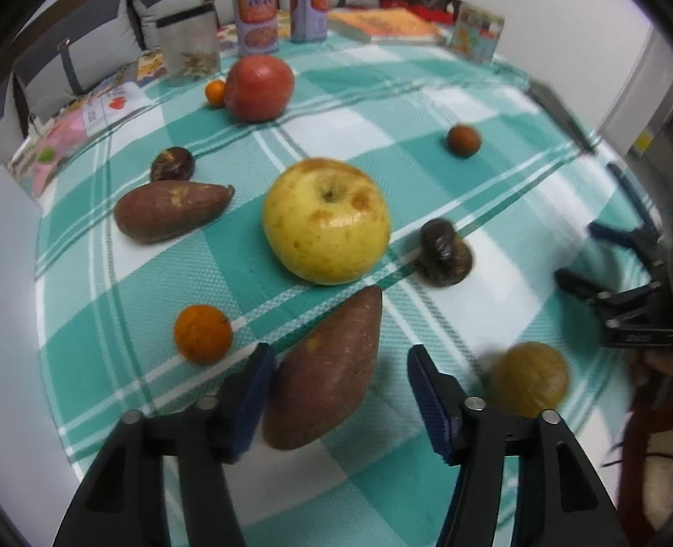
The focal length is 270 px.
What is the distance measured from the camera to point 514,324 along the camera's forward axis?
149mm

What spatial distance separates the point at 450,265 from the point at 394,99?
0.22 meters

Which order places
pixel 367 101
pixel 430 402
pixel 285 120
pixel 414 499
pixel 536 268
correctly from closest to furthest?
pixel 430 402, pixel 414 499, pixel 536 268, pixel 285 120, pixel 367 101

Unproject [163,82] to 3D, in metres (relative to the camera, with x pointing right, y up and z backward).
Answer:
(-0.273, 0.301, -0.286)

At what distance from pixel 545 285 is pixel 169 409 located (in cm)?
26.4

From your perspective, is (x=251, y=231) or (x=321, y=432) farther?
(x=251, y=231)

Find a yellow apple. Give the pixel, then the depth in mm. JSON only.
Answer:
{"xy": [326, 220], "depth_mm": 117}

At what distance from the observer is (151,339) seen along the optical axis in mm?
136

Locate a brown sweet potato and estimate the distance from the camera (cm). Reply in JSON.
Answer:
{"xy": [326, 371], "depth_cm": 9.9}

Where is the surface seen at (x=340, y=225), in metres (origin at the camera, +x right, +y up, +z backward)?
(0.002, 0.021, -0.118)

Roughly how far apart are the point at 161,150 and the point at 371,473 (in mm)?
307

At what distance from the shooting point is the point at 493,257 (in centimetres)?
17.0

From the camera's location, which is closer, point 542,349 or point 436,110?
point 542,349

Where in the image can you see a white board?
(11, 260)

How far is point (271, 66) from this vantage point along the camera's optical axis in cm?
17.8

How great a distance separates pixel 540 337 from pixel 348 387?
0.14 metres

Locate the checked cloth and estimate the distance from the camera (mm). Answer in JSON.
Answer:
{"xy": [388, 131], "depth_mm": 221}

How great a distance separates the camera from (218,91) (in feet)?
0.71

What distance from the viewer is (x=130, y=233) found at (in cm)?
14.6

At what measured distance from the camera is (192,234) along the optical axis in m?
0.17

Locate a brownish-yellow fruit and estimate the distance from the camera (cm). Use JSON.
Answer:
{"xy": [528, 378], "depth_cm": 9.9}

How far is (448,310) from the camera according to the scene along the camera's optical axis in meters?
0.15

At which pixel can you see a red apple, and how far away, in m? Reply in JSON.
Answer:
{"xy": [258, 88], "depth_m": 0.180}
